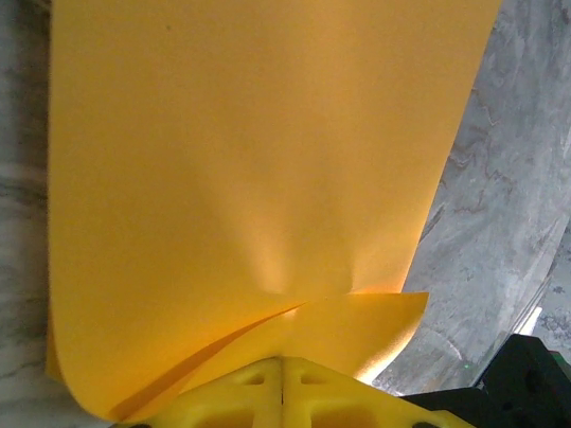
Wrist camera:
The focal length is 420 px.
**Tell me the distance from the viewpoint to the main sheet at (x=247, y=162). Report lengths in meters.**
Looks like 0.066 meters.

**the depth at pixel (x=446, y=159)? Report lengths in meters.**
The depth is 0.129 meters.

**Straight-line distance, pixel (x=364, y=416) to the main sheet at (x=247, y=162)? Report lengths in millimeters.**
Best guess: 46 millimeters.

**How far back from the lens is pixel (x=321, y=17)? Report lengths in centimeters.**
It's 6.8 centimeters away.

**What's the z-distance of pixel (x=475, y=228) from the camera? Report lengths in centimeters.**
Around 18.8 centimeters.

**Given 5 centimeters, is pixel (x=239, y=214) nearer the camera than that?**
No.

